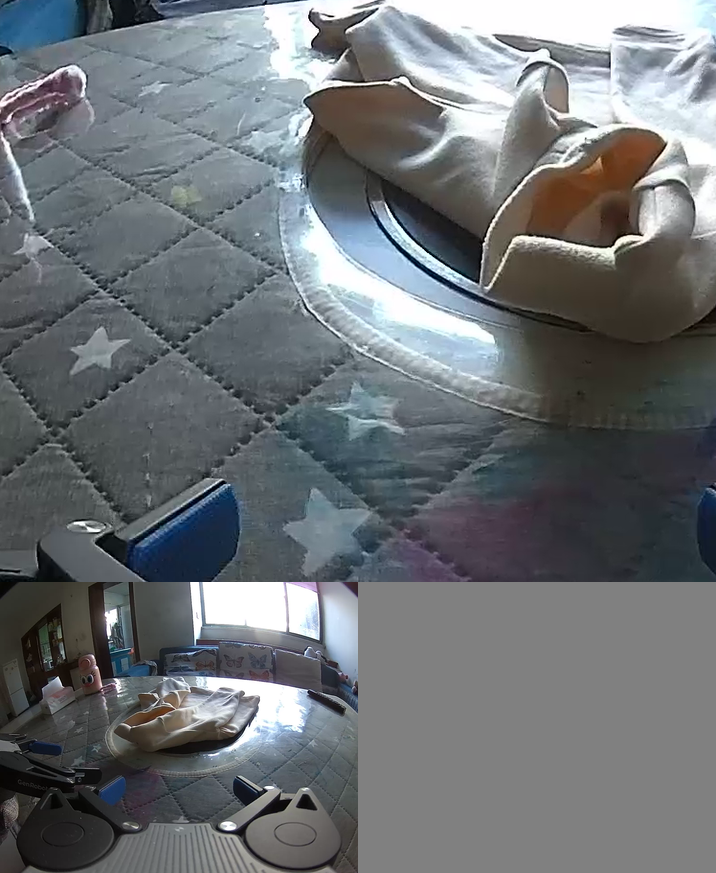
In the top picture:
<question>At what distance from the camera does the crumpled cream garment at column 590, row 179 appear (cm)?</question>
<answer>About 23.2 cm from the camera.</answer>
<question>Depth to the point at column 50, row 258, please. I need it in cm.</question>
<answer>Depth: 30.4 cm.</answer>
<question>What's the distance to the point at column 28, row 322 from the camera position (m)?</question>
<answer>The depth is 0.270 m.</answer>
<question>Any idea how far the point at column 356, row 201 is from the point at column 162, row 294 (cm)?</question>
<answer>Straight line: 9.4 cm.</answer>
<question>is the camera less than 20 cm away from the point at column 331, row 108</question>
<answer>nope</answer>
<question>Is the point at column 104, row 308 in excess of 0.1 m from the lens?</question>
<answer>yep</answer>
